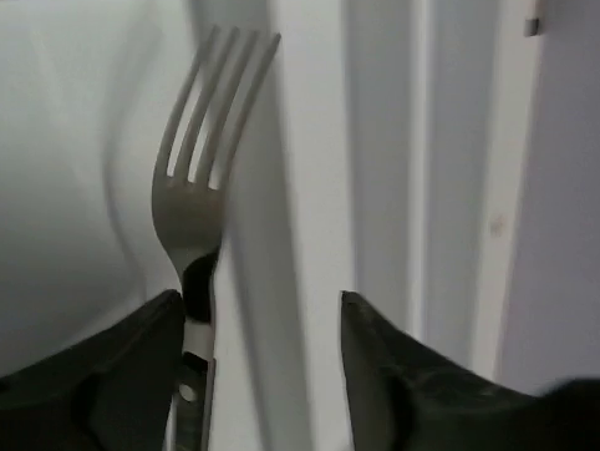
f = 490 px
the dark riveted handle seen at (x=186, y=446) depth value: 150 mm
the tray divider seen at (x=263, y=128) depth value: 157 mm
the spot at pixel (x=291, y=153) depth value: 203 mm
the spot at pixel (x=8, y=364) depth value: 128 mm
